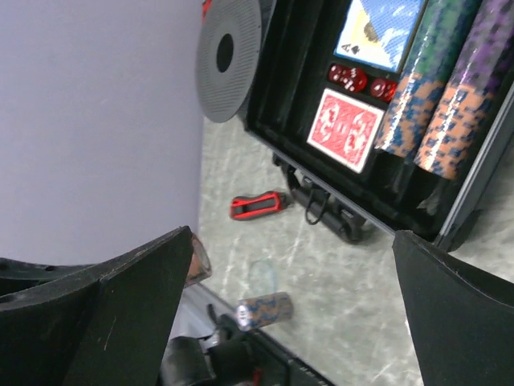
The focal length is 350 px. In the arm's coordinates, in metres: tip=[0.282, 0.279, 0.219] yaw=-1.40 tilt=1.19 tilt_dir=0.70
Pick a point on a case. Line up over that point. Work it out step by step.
Case: at (347, 199)
Where the gripper would land: (501, 223)
Gap right in the picture ≈ -0.116 m
Gap up in the picture ≈ 0.021 m
Picture right, in the arm's axes = (cos(yaw), sin(yaw)) = (cos(-1.40), sin(-1.40)) = (0.170, -0.985)
Picture up, in the arm's axes = (-sin(yaw), cos(yaw)) = (0.985, 0.170)
Move = gap right * picture right + gap up * picture up = -0.116 * (0.170, -0.985) + 0.021 * (0.985, 0.170) = (0.001, 0.118) m
Goal = tip + move = (0.282, 0.279) + (0.001, 0.118) = (0.283, 0.397) m
Distance to move = sqrt(0.001^2 + 0.118^2) = 0.118 m
Lined up before the move (within 0.02 m)? 0.118 >= 0.02, so no
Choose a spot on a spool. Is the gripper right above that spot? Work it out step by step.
Spool: at (267, 310)
Where the gripper would land: (501, 223)
Gap right in the picture ≈ -0.274 m
Gap up in the picture ≈ -0.119 m
Picture right, in the arm's axes = (cos(yaw), sin(yaw)) = (cos(-1.40), sin(-1.40)) = (0.170, -0.985)
Picture up, in the arm's axes = (-sin(yaw), cos(yaw)) = (0.985, 0.170)
Move = gap right * picture right + gap up * picture up = -0.274 * (0.170, -0.985) + (-0.119) * (0.985, 0.170) = (-0.164, 0.250) m
Goal = tip + move = (0.282, 0.279) + (-0.164, 0.250) = (0.118, 0.529) m
Distance to move = sqrt((-0.164)^2 + 0.250^2) = 0.299 m
Lined up (within 0.02 m)? 0.299 >= 0.02, so no
